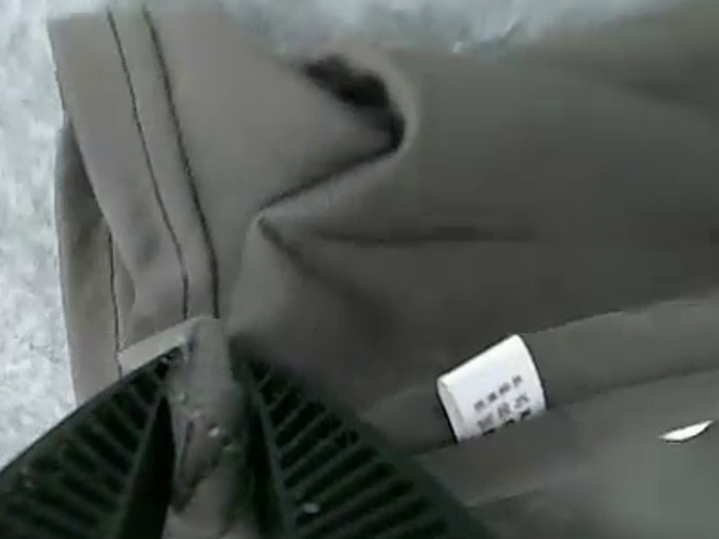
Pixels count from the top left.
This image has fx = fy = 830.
What is the range offset of the surface at <244, 70> behind the surface at <228, 483>?
Answer:
31 mm.
I'd like the distance from the camera to the surface at <84, 326>.
[A] 169 mm
[B] 255 mm
[C] 111 mm
Answer:
A
From the camera's point of view, is the surface at <151, 68> more than 100 mm away?
[A] Yes
[B] No
Answer:
A
how far the surface at <84, 326> from the surface at <55, 263>
[A] 20 mm
[B] 42 mm
Answer:
A
camera to the surface at <35, 62> distance pls
[A] 164 mm
[B] 87 mm
Answer:
A
Who's closer to the camera, the surface at <55, 263> or the surface at <352, 133>?
[A] the surface at <55, 263>
[B] the surface at <352, 133>
Answer:
B
